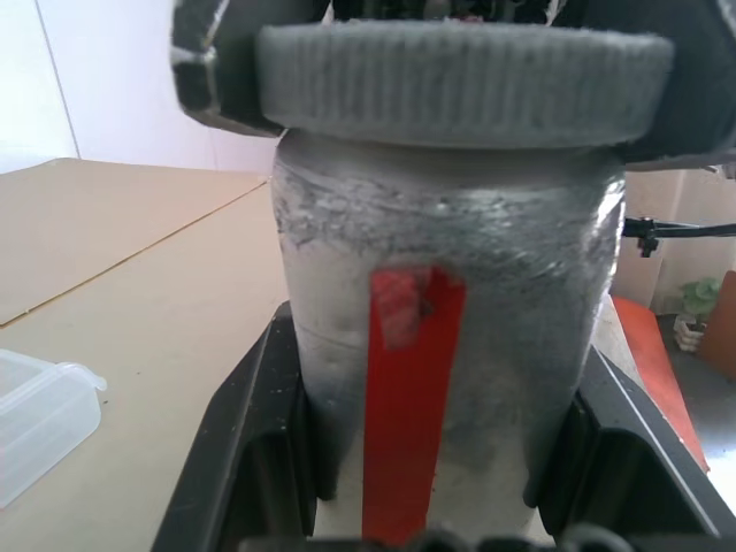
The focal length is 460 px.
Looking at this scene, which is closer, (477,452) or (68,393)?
(477,452)

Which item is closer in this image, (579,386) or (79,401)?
(579,386)

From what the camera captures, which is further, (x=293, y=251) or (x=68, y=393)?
(x=68, y=393)

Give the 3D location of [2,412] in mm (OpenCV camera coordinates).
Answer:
(-140, 52, 171)

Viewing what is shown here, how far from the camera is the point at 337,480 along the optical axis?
0.069m

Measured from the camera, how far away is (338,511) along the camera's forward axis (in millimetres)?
72

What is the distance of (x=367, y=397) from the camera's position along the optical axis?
0.188ft

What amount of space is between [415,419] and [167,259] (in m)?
0.394

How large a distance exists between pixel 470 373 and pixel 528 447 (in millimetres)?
17

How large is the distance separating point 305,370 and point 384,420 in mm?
14

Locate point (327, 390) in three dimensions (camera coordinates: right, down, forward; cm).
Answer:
(-0.6, 1.5, 6.1)

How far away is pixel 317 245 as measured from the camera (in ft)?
0.185

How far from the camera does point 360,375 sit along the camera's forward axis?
5.8cm

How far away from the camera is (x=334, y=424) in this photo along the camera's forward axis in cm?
6.3

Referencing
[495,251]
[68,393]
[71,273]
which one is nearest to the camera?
[495,251]

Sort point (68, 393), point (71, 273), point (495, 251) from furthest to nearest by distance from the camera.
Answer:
point (71, 273) > point (68, 393) > point (495, 251)

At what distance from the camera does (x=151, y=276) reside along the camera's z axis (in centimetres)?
37.2

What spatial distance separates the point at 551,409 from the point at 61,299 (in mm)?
374

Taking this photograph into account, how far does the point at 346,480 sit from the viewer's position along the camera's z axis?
67 millimetres

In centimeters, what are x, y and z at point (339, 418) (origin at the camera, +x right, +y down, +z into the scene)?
(-0.4, 1.9, 6.2)

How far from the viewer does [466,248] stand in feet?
0.172
